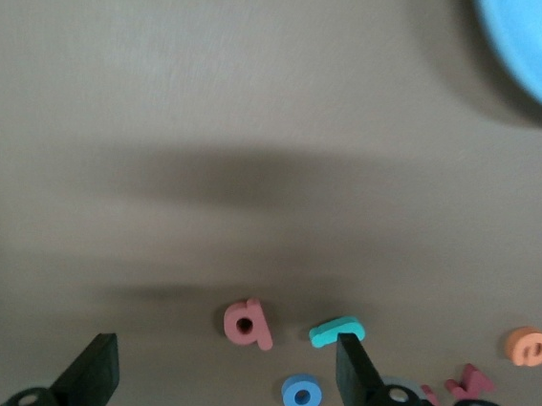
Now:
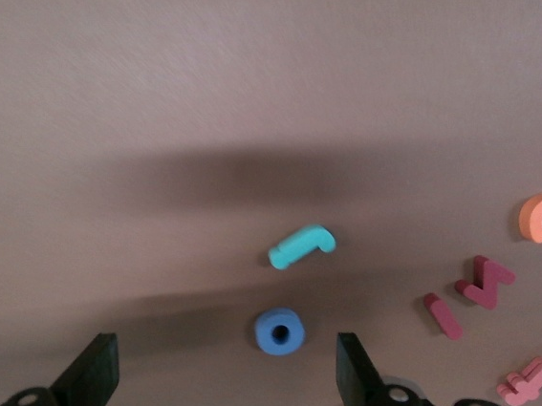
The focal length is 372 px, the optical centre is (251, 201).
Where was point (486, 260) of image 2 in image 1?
[474, 369]
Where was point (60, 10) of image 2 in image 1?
[199, 117]
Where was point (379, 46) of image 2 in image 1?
[435, 194]
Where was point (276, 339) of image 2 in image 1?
[298, 400]
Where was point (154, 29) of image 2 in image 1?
[268, 146]
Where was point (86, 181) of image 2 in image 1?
[181, 248]
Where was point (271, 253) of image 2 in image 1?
[312, 333]
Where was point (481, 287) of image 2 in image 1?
[466, 389]
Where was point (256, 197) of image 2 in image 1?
[311, 287]
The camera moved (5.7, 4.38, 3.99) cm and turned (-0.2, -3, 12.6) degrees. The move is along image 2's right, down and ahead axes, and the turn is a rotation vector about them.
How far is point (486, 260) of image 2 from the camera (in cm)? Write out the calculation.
In image 1: (474, 369)
Lens distortion: small
Without the rotation = (474, 369) rotated by (0.2, 3, -12.6) degrees = (534, 317)
Disparity in y = 317 - 260 = 57 px
Pixels from centre = 317 - 201 = 116 px
Depth = (focal length × move down - pixels from centre × move ahead) / disparity = (372 × 4.38 - 116 × 3.99) / 57 = (1629.36 - 462.84) / 57 = 1166.52 / 57 = 20.5 cm
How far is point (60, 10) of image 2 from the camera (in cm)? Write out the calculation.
In image 1: (199, 117)
Lens distortion: small
Without the rotation = (199, 117) rotated by (0.2, 3, -12.6) degrees = (201, 127)
Disparity in x = 201 - 60 = 141 px
Pixels from centre = 201 - 251 = -50 px
Depth = (focal length × move right - pixels from centre × move ahead) / disparity = (372 × 5.7 - (-50) × 3.99) / 141 = (2120.4 - (-199.5)) / 141 = 2319.9 / 141 = 16.5 cm
